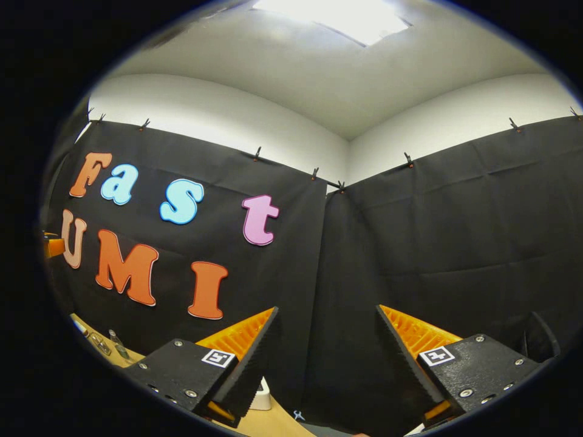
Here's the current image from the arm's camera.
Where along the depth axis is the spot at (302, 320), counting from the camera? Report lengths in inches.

33.3

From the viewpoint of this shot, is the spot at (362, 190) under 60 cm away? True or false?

false

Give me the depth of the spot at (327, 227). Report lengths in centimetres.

116.3

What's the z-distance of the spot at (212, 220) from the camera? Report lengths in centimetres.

83.7

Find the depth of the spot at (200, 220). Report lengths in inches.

31.8

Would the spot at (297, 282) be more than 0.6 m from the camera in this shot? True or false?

true

